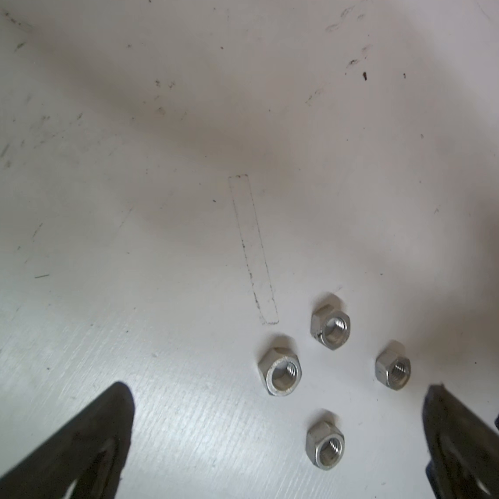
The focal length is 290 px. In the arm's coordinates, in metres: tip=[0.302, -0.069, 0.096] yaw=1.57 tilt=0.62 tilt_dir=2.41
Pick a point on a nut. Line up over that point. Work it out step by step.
Nut: pixel (281, 372)
Going straight down, the gripper lands at: (211, 325)
Gap right in the picture ≈ 0.041 m
Gap up in the picture ≈ -0.031 m
Picture right, in the arm's axes = (cos(yaw), sin(yaw)) = (cos(1.57), sin(1.57)) = (0.001, 1.000)
Picture up, in the arm's axes = (-sin(yaw), cos(yaw)) = (-1.000, 0.001)
Move = gap right * picture right + gap up * picture up = 0.041 * (0.001, 1.000) + (-0.031) * (-1.000, 0.001) = (0.031, 0.041) m
New position = tip + move = (0.302, -0.069) + (0.031, 0.041) = (0.333, -0.028) m
Distance to move = sqrt(0.031^2 + 0.041^2) = 0.051 m
Already lined up (within 0.02 m)? 0.051 >= 0.02, so no
